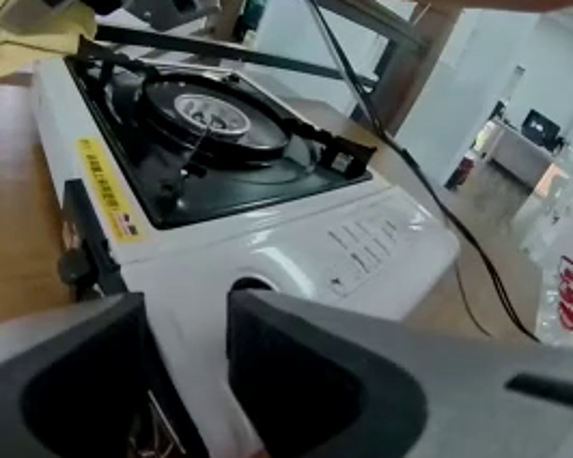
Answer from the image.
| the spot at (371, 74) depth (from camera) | 42.3 in |
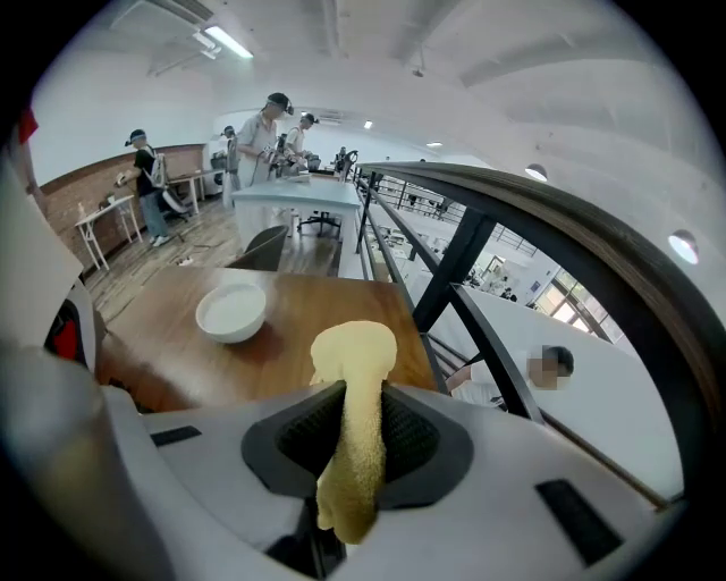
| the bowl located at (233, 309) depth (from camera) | 8.6 in |
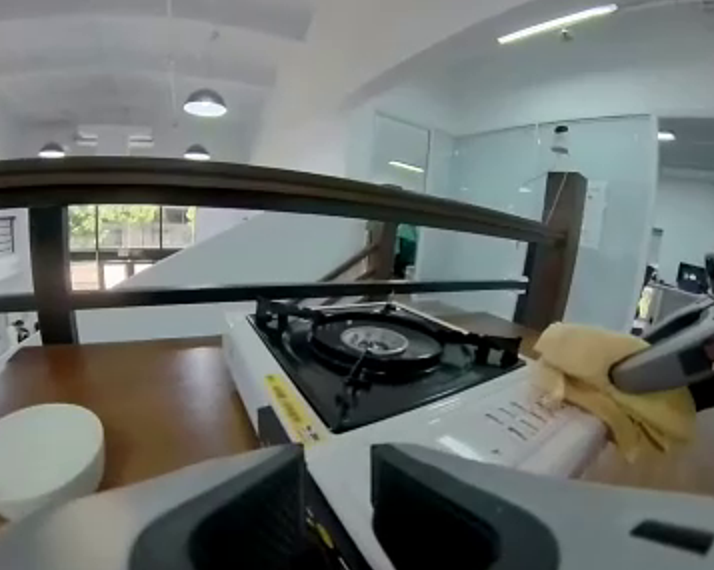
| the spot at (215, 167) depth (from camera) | 18.7 in |
